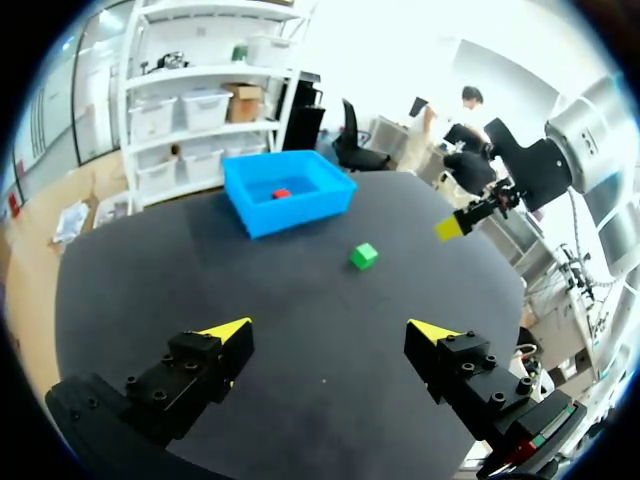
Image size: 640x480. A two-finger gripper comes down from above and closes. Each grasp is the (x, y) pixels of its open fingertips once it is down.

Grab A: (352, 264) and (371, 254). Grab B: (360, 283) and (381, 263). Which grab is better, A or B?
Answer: A

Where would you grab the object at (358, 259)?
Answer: [[344, 251], [380, 264]]

